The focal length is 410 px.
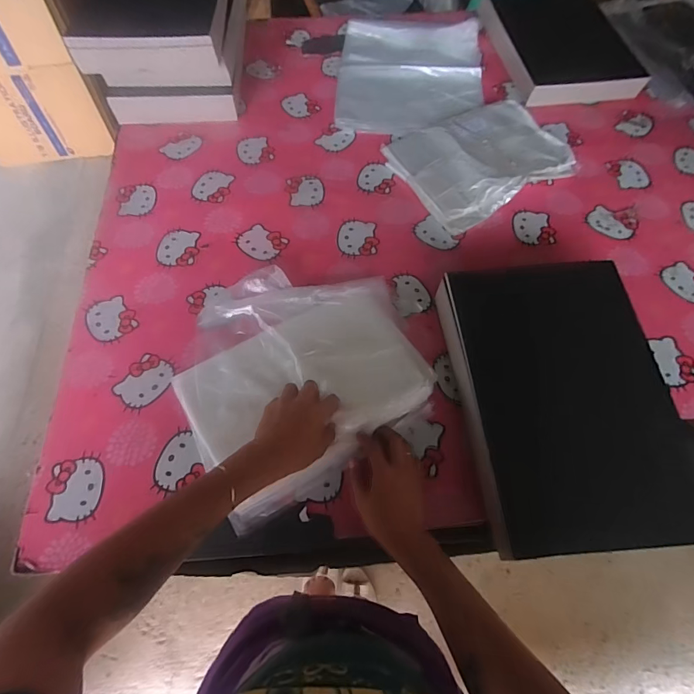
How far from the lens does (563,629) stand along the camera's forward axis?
1302 millimetres

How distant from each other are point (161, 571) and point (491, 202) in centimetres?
75.5

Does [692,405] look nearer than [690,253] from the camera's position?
Yes

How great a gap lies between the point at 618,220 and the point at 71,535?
1015 millimetres

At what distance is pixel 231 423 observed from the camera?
1.862ft

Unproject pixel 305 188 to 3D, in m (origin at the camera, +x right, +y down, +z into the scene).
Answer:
(-0.082, -0.312, 0.787)

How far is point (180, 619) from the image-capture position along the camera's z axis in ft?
4.08

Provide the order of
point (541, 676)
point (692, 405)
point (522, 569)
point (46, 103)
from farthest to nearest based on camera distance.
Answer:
point (46, 103), point (522, 569), point (692, 405), point (541, 676)

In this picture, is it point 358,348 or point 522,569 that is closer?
point 358,348

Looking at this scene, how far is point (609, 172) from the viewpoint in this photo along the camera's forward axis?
831 millimetres

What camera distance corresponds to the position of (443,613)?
429 millimetres

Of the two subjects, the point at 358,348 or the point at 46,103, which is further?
the point at 46,103

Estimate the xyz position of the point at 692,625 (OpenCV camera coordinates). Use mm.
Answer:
(1086, 874, 1342)

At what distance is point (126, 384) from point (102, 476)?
132 mm

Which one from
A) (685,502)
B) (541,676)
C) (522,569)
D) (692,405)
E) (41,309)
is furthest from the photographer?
(41,309)

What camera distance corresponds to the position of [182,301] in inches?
26.23

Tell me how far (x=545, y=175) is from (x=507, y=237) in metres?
0.17

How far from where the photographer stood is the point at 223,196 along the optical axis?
2.555 ft

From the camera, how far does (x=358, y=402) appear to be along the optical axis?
59.2cm

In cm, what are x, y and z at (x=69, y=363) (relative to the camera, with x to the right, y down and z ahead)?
(-42.9, 2.5, 61.3)

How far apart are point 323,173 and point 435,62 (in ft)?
1.47

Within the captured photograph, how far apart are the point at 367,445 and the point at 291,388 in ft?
0.41

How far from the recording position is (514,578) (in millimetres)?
1346
